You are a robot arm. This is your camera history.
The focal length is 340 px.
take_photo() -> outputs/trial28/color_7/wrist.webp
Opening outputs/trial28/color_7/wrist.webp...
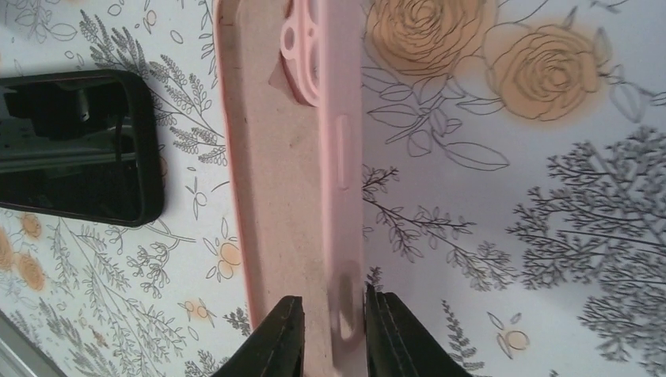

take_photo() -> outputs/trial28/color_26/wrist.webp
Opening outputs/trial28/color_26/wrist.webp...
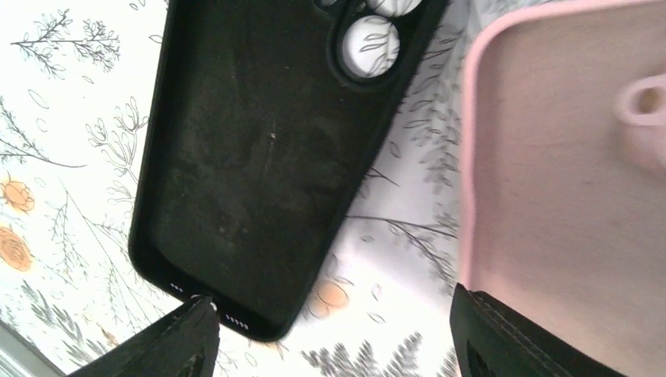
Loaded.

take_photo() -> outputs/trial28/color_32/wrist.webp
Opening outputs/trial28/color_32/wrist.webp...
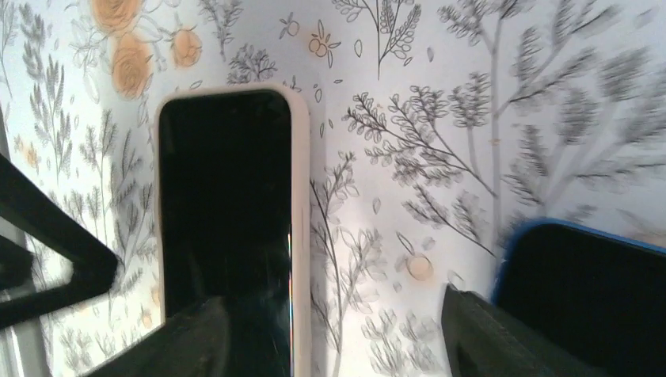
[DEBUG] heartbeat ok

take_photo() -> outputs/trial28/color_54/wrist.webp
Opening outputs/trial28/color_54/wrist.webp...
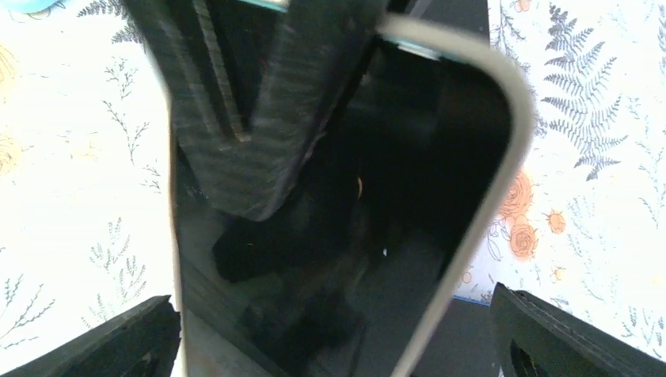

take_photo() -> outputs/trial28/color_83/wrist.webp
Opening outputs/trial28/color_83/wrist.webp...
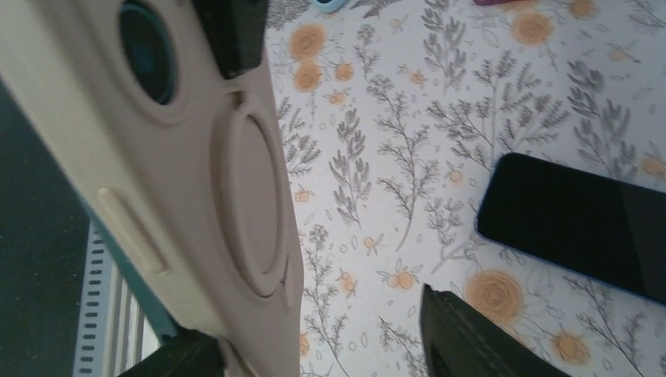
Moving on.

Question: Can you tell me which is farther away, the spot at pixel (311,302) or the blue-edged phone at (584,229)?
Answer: the spot at pixel (311,302)

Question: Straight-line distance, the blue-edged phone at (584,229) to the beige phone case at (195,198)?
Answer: 0.265 m

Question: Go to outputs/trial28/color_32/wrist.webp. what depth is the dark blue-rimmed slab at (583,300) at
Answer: 0.102 m

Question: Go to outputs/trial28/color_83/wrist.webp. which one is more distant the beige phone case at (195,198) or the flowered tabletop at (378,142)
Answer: the flowered tabletop

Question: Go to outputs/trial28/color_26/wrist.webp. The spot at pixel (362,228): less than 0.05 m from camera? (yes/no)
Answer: no

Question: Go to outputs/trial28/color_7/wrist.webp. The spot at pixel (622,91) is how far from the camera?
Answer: 0.095 m

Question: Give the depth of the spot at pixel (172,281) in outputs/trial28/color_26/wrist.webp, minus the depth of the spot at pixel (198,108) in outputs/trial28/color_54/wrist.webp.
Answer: 0.088 m

